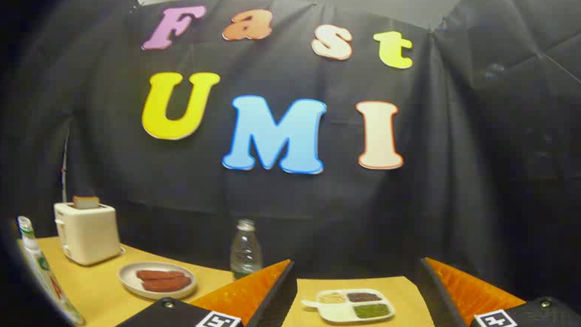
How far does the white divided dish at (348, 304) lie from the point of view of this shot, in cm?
Roughly 39.6 centimeters from the viewpoint.
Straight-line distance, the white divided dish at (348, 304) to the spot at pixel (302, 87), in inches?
Close to 30.5 inches.
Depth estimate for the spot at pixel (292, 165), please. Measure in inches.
About 31.3 inches from the camera.
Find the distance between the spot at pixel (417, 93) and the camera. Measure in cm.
85.5 centimeters or so.
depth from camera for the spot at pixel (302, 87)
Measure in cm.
Somewhere near 84.7 centimeters.
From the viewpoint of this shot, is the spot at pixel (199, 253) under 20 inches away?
Nope.
